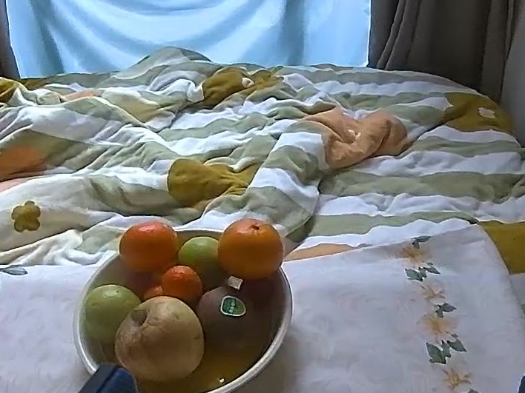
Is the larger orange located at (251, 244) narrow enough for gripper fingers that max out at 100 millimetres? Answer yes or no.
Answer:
yes
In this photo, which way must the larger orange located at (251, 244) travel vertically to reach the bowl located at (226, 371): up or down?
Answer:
down
